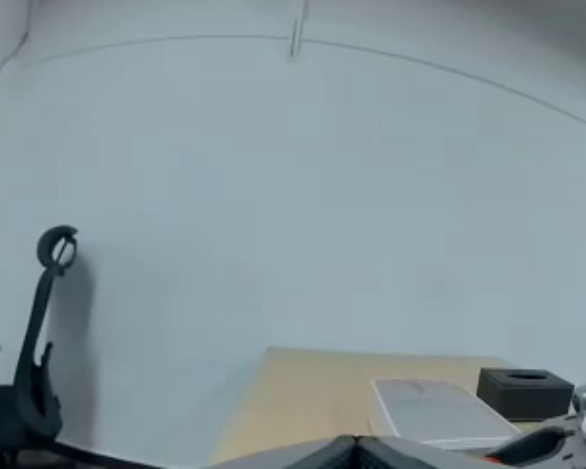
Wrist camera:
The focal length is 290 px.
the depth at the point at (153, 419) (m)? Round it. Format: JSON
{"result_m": 1.1}
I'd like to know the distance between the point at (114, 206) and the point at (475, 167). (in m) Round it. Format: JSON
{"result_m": 1.6}
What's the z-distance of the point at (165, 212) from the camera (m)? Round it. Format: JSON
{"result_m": 1.2}
